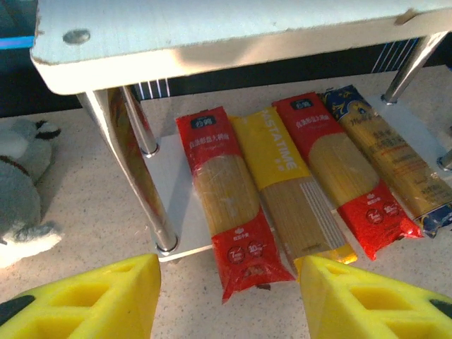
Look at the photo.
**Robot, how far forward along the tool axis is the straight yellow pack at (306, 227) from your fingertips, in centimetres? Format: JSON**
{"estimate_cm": 21.3}

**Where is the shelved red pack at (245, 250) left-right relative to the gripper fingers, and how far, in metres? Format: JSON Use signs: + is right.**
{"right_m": 0.018}

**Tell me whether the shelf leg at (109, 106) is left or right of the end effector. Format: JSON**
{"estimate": "left"}

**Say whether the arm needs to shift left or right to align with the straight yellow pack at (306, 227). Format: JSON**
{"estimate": "right"}

